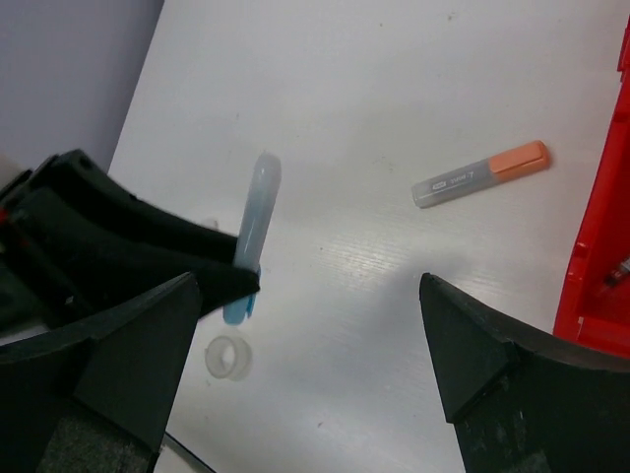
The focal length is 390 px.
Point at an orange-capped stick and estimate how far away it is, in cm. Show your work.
Position in the image: (530, 158)
Edge pixels: (414, 197), (547, 152)
Apparent size = √((547 - 414)² + (197 - 152)²) = 140 px
Actual size ≈ 11.7 cm
Distance = focal length × actual size / apparent size = 390 × 11.7 / 140 = 32.6 cm
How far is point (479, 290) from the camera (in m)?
0.331
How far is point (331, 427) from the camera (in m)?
0.376
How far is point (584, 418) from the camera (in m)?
0.056
